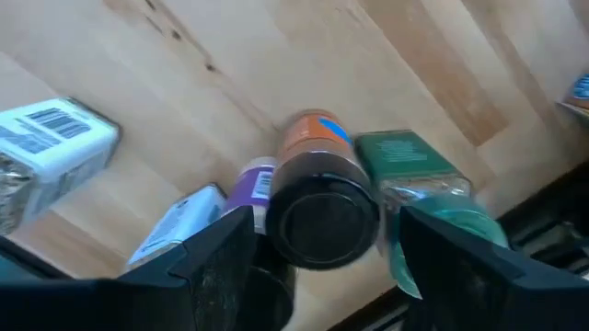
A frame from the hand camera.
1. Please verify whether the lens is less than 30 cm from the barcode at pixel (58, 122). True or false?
true
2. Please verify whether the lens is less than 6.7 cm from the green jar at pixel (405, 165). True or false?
false
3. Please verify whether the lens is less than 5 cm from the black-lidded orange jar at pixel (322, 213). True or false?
false
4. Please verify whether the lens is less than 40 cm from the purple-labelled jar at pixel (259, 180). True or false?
true
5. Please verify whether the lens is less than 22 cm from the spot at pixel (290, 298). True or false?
true
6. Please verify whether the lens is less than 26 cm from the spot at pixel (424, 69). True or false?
true
